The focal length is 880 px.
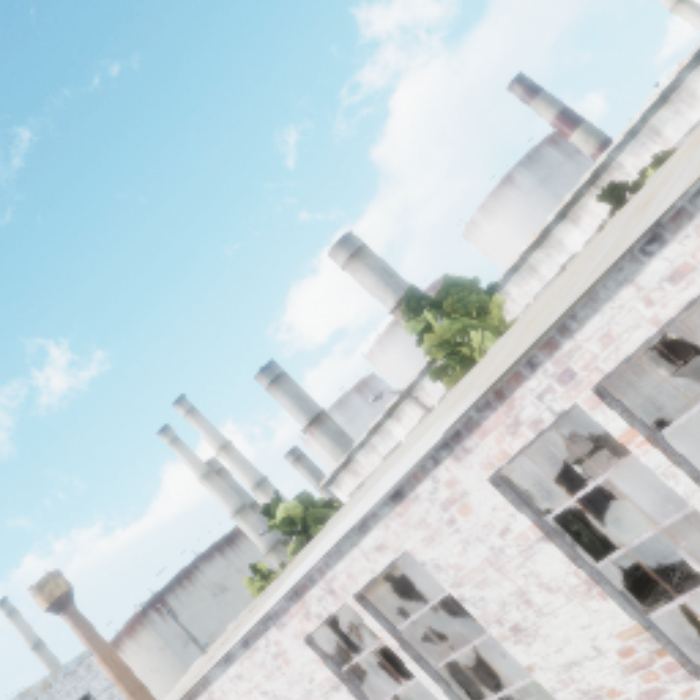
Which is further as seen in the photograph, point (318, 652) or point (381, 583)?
point (381, 583)

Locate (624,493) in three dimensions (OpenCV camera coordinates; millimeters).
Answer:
(3873, 2199, 14202)

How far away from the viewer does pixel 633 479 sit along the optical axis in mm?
14025

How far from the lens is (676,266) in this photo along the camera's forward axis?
914 centimetres

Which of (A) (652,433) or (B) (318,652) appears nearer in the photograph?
(A) (652,433)

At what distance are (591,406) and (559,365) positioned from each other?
556 millimetres

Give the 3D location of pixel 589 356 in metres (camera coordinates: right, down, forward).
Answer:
(2.37, 0.11, 10.03)

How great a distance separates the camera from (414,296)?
3261cm

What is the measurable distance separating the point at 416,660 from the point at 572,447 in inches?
158

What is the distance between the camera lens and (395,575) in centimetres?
1835

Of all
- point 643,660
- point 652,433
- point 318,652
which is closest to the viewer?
point 652,433

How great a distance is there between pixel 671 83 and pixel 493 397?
35223 mm

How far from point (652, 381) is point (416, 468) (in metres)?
24.5

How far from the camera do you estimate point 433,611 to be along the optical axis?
18.2m

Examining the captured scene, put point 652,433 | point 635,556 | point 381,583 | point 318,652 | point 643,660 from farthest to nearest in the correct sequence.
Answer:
1. point 635,556
2. point 381,583
3. point 318,652
4. point 643,660
5. point 652,433

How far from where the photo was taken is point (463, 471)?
1166 centimetres

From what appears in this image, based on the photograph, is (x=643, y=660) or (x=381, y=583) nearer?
(x=643, y=660)

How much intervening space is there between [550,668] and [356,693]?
422cm

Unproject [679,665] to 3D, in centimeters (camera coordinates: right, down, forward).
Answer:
(362, 369, 1106)

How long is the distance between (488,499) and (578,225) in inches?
1467

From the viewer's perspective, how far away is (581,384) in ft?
33.5

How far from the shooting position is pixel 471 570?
40.4 ft

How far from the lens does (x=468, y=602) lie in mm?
12592
